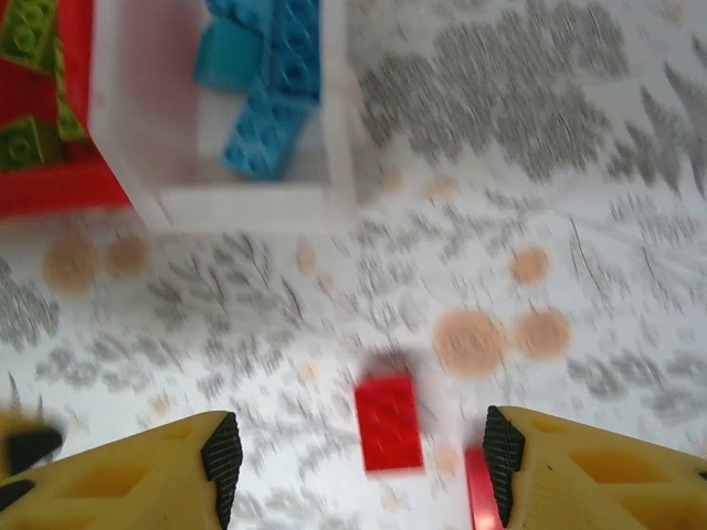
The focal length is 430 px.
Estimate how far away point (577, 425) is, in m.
0.079
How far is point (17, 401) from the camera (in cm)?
28.5
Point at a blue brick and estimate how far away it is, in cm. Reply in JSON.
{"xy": [291, 57], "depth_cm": 22.1}
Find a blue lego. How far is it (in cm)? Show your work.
Location: (263, 137)
Endpoints: (236, 122), (293, 147)
Apparent size = sqrt((293 - 236)^2 + (147 - 122)^2) = 62 px
Real size: about 3.5 cm
Distance = focal length * real size / apparent size = 430 * 3.5 / 62 = 24.3 cm
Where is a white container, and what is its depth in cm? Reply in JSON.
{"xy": [160, 129], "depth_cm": 24.1}
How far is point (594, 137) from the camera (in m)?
0.241
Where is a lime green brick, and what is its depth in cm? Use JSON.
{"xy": [30, 142], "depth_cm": 26.4}
